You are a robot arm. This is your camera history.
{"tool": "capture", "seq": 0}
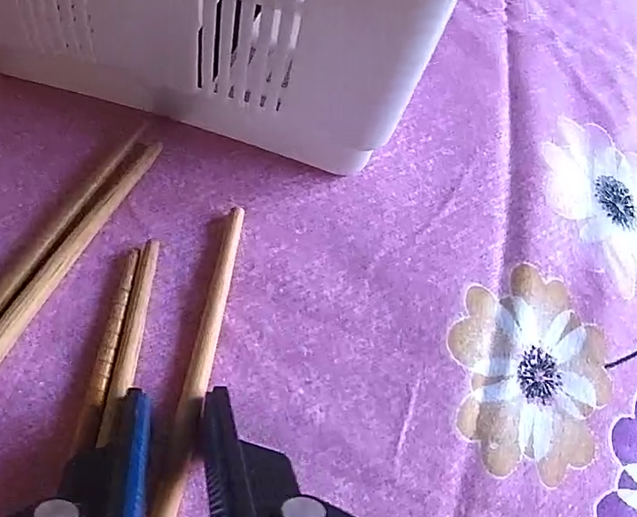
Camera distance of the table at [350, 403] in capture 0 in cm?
13.6
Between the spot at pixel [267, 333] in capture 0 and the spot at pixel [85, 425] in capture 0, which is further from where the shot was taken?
spot at pixel [267, 333] in capture 0
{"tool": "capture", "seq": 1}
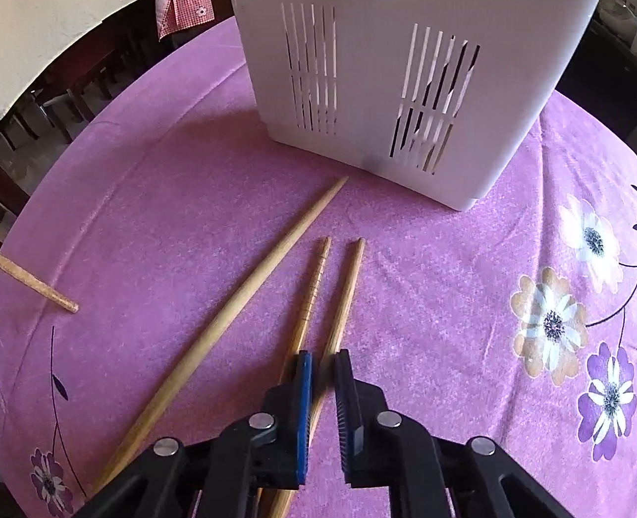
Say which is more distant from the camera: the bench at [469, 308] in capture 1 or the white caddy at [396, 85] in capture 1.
bench
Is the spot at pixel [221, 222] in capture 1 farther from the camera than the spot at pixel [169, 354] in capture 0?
Yes
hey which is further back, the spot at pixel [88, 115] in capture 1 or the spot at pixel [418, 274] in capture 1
spot at pixel [88, 115] in capture 1
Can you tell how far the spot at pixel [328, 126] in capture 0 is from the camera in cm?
14.3
